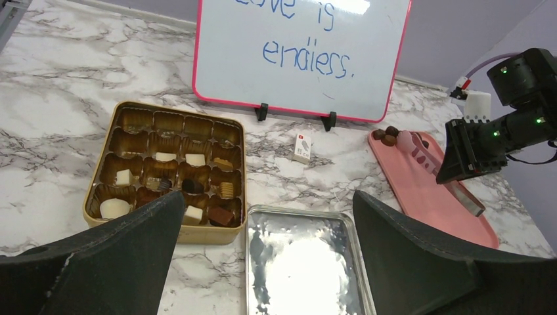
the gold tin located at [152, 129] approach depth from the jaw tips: 19.9 centimeters
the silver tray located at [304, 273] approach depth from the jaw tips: 5.6 centimeters
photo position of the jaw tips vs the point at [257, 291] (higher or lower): Higher
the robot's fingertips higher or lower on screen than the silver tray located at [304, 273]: Higher
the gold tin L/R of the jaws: Left
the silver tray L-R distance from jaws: Right 4.1 centimeters
